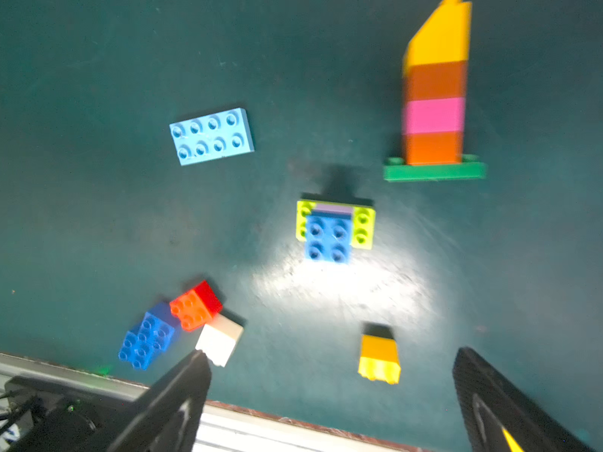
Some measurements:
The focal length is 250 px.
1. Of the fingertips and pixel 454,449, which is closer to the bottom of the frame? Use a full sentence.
Pixel 454,449 is nearer the bottom of the frame than the fingertips.
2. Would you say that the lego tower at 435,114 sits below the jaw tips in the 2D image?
No.
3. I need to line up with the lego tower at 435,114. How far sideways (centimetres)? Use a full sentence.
To line the gripper up with the lego tower at 435,114, it needs to move 6.9cm right.
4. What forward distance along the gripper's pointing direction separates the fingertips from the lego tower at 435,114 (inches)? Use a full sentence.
The approach depth from the fingertips to the lego tower at 435,114 is about 4.5in.
